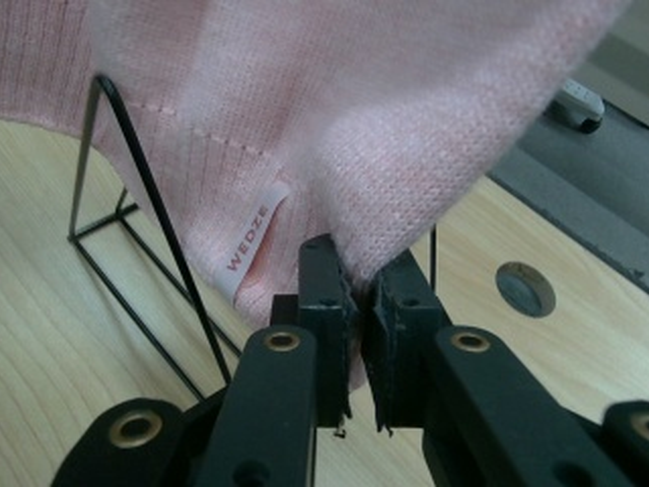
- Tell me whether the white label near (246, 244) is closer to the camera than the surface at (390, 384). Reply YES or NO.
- NO
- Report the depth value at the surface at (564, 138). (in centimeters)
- 156 centimeters
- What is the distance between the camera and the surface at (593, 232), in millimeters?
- 1300 millimeters
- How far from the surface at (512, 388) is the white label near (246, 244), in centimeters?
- 11 centimeters
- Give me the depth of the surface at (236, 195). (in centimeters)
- 15 centimeters
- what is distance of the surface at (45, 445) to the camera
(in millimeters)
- 212 millimeters
